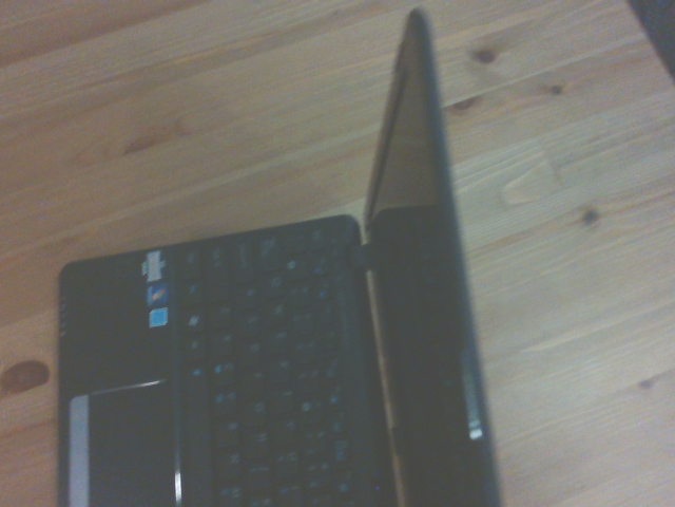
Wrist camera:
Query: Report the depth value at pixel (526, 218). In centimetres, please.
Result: Maybe 45.6 centimetres.
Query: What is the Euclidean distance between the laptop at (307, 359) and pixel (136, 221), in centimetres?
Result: Approximately 15.9 centimetres.
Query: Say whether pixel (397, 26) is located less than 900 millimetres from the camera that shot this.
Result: yes
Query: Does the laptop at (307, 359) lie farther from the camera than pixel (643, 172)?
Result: no
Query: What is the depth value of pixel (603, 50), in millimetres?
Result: Looks like 503 millimetres.
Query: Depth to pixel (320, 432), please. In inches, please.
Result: It's roughly 15.4 inches from the lens.
